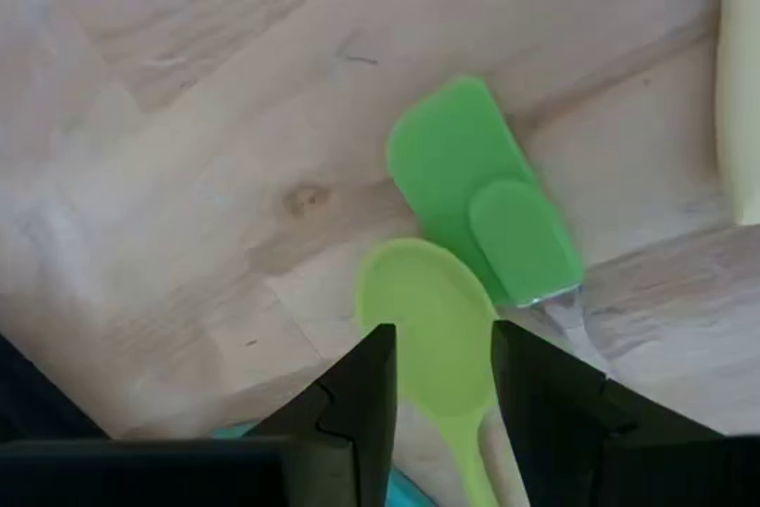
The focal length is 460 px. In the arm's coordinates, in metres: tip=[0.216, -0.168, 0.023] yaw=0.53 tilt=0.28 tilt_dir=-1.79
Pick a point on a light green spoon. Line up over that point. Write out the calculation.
Light green spoon: pixel (420, 290)
Going straight down, the gripper lands at: (451, 274)
Error right in the picture ~ -0.010 m
Error up in the picture ~ -0.008 m
Picture right, in the arm's axes = (cos(yaw), sin(yaw)) = (cos(0.53), sin(0.53)) = (0.863, 0.506)
Picture up, in the arm's axes = (-sin(yaw), cos(yaw)) = (-0.506, 0.863)
Move = error right * picture right + error up * picture up = -0.010 * (0.863, 0.506) + (-0.008) * (-0.506, 0.863) = (-0.005, -0.012) m
Goal = tip + move = (0.216, -0.168) + (-0.005, -0.012) = (0.211, -0.180) m
Distance to move = sqrt((-0.005)**2 + (-0.012)**2) = 0.013 m
Lined up before the move (within 0.02 m)? 0.013 < 0.02, so yes
